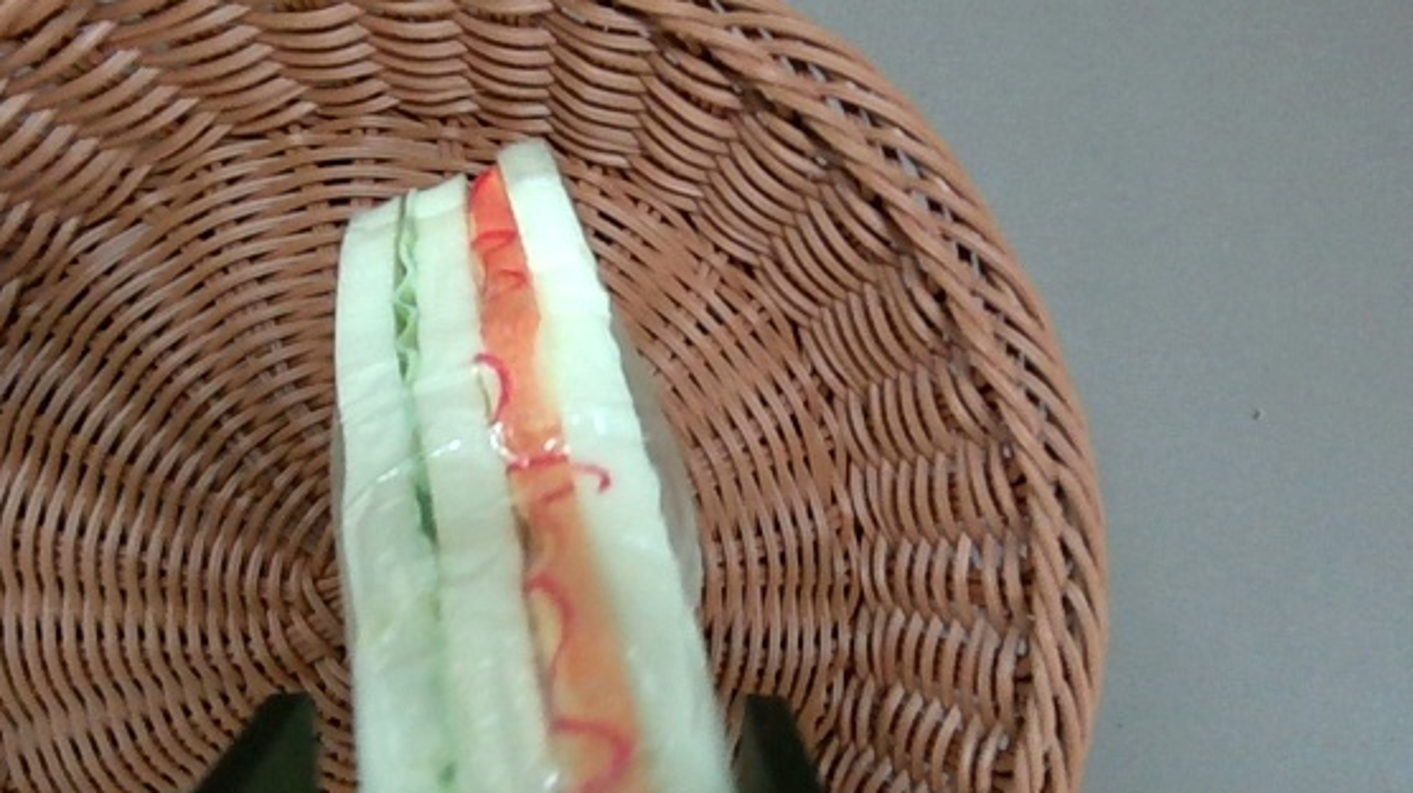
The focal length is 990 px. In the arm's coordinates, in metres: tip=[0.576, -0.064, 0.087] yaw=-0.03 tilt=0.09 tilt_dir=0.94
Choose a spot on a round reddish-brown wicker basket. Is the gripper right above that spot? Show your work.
Round reddish-brown wicker basket: at (41, 354)
Spot straight below the gripper: (533, 732)
Error right in the picture ≈ -0.113 m
Error up in the picture ≈ 0.063 m
Picture right, in the arm's axes = (cos(yaw), sin(yaw)) = (cos(-0.03), sin(-0.03)) = (1.000, -0.030)
Picture up, in the arm's axes = (-sin(yaw), cos(yaw)) = (0.030, 1.000)
Move = error right × picture right + error up × picture up = -0.113 × (1.000, -0.030) + 0.063 × (0.030, 1.000) = (-0.111, 0.066) m
Target = tip + move = (0.576, -0.064) + (-0.111, 0.066) = (0.465, 0.002) m
Distance to move = √((-0.111)² + 0.066²) = 0.129 m
Lined up (within 0.02 m)? 0.129 ≥ 0.02, so no
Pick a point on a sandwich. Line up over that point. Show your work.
Sandwich: at (512, 585)
Spot straight below the gripper: (533, 732)
Error right in the picture ≈ -0.002 m
Error up in the picture ≈ 0.032 m
Picture right, in the arm's axes = (cos(yaw), sin(yaw)) = (cos(-0.03), sin(-0.03)) = (1.000, -0.030)
Picture up, in the arm's axes = (-sin(yaw), cos(yaw)) = (0.030, 1.000)
Move = error right × picture right + error up × picture up = -0.002 × (1.000, -0.030) + 0.032 × (0.030, 1.000) = (-0.001, 0.032) m
Target = tip + move = (0.576, -0.064) + (-0.001, 0.032) = (0.575, -0.032) m
Distance to move = √((-0.001)² + 0.032²) = 0.032 m
Lined up before moving (within 0.02 m)? 0.032 ≥ 0.02, so no
